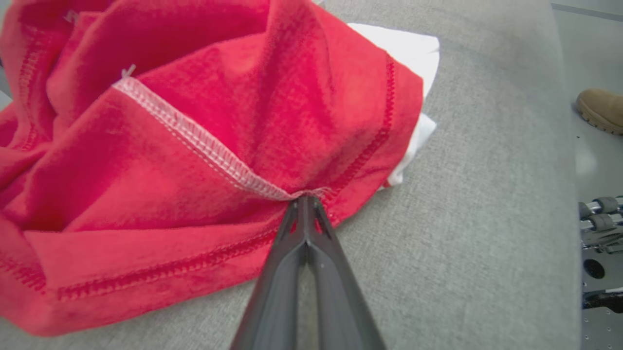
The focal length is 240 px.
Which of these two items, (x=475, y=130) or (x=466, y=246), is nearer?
(x=466, y=246)

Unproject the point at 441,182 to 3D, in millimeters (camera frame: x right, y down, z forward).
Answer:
(72, 8, 131)

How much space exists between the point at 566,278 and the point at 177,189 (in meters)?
0.169

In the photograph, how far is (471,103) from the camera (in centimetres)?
16.5

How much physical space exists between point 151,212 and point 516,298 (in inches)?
5.96

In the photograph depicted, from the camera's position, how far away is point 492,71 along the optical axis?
0.183 meters

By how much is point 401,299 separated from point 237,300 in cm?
6.9

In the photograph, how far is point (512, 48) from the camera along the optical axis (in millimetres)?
198

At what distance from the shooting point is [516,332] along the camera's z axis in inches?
3.59

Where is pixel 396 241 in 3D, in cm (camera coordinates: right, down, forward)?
(4.1, 3.5, 11.4)

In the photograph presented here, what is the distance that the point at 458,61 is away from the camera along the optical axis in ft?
0.627

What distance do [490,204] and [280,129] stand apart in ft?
0.373

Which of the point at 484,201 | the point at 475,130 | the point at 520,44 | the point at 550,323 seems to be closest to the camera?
the point at 550,323

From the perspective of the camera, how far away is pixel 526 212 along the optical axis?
119mm

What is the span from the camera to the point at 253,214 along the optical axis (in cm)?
9.9

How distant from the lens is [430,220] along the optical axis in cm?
12.0

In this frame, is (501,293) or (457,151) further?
(457,151)

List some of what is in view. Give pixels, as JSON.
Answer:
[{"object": "tan shoe", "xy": [601, 110]}]
